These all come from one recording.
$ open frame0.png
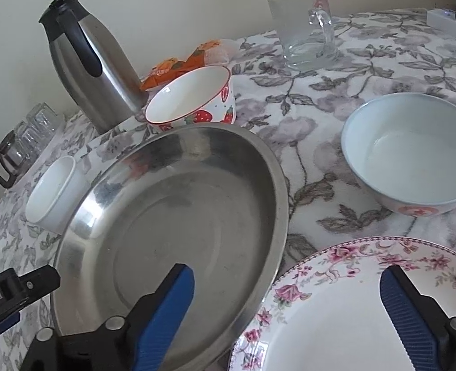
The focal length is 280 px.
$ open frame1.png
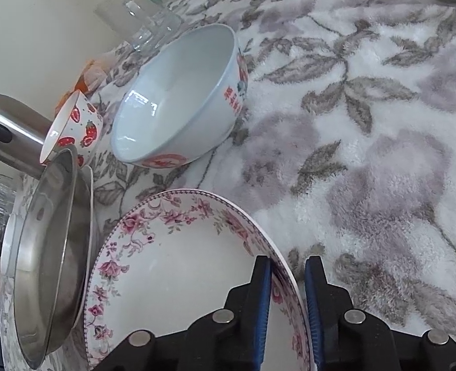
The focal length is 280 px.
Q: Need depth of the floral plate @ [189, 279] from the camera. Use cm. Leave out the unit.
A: 16.5
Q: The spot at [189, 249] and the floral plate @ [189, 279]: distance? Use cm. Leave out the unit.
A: 1.8
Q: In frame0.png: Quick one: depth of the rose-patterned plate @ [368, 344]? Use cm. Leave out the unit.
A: 13.5
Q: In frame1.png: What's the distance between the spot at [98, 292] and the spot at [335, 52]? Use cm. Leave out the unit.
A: 25.2
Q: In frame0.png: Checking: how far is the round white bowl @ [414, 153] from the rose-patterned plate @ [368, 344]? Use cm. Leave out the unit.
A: 15.2
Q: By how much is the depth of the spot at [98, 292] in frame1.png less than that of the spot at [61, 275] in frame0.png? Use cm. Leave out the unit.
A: 3.0
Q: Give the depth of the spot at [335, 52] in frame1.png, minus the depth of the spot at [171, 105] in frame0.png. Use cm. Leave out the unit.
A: -19.0
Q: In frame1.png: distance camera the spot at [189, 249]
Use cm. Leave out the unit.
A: 17.1
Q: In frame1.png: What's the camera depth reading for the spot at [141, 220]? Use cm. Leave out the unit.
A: 18.6
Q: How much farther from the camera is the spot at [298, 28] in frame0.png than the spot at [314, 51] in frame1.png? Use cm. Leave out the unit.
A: 13.2
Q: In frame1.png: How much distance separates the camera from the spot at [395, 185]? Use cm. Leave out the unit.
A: 11.4
